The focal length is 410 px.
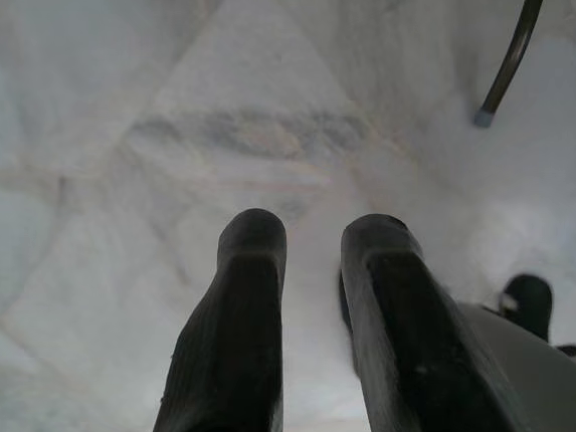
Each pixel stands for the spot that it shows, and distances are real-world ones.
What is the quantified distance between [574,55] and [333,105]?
345 mm

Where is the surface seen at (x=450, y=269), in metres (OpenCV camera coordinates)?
(0.235, 0.077, 0.589)

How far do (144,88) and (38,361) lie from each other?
456mm

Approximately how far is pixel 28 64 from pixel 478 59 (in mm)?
683

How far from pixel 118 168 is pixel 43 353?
0.314m

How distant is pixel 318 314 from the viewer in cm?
60.2

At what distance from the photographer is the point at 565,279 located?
58.0 cm

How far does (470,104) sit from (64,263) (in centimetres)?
65.4

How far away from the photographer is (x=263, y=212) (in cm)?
11.4

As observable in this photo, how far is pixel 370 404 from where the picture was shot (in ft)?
0.233

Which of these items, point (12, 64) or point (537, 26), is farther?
point (12, 64)

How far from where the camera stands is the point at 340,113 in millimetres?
596

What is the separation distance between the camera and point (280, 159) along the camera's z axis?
60.3 centimetres

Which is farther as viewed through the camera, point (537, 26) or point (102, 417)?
point (102, 417)

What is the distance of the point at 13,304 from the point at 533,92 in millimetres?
845

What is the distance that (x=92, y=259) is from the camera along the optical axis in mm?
628

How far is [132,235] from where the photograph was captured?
0.623 m

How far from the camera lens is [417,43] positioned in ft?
1.930

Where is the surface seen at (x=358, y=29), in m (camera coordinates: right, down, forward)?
(0.103, -0.273, 0.594)

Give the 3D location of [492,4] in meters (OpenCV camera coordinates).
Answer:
(0.292, -0.303, 0.580)
